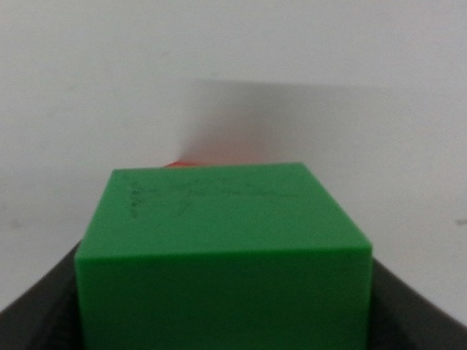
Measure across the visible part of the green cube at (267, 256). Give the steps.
Actual size ~ 5.4 cm
Edges: (75, 256), (371, 256)
Size in the image = 371 - 75 = 296 px
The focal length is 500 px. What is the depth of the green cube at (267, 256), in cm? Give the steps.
Depth = focal length * actual size / size in the image = 500 * 5.4 / 296 = 9.1 cm
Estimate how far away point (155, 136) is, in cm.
27.7
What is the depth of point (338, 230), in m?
0.097
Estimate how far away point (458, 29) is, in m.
0.259
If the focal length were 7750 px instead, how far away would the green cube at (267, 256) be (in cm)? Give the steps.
Depth = focal length * actual size / size in the image = 7750 * 5.4 / 296 = 141.4 cm
